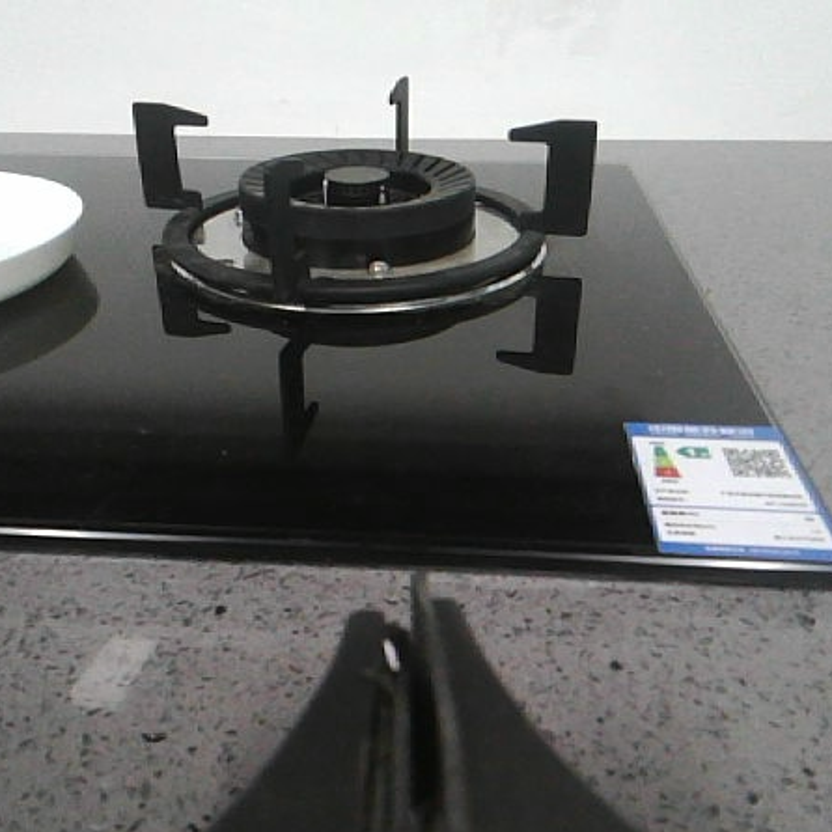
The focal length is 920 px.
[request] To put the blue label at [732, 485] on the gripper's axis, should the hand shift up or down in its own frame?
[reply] down
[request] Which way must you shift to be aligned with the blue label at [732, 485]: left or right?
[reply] right
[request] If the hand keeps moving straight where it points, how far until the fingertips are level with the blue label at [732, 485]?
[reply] 13.6 cm
